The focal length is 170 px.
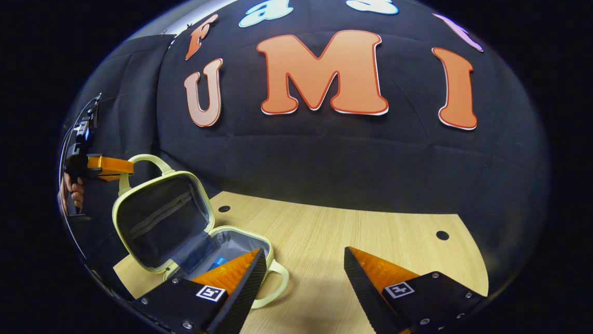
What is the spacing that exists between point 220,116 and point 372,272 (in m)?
0.664

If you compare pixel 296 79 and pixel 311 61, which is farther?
pixel 296 79

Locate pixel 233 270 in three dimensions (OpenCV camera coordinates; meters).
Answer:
(-0.047, 0.085, 0.095)

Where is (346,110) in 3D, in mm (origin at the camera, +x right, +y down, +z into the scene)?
(130, -170, 409)

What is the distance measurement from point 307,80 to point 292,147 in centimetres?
23.9

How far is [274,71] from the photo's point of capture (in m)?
0.425

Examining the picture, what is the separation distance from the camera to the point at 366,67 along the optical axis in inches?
13.03

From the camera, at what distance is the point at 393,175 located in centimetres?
45.0

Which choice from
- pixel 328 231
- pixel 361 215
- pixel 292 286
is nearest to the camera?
pixel 292 286

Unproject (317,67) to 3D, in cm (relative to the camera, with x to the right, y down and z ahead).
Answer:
(5.4, -30.9, 37.7)

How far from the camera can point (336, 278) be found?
1.004ft

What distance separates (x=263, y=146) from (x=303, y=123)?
17.1cm

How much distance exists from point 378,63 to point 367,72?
47mm

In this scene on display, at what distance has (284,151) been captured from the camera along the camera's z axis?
0.544 m

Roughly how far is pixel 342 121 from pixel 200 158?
0.653 metres

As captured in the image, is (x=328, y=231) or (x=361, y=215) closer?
(x=328, y=231)

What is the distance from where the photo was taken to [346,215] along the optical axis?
55.5 centimetres

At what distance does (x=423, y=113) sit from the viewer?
0.327 m

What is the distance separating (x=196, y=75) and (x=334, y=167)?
2.404 ft

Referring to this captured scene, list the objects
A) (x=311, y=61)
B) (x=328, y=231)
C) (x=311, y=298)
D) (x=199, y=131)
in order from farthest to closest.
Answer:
(x=199, y=131) > (x=328, y=231) > (x=311, y=61) > (x=311, y=298)

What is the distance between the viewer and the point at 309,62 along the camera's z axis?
379 millimetres

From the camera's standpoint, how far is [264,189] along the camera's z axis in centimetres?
66.9

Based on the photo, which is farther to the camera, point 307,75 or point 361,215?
point 361,215
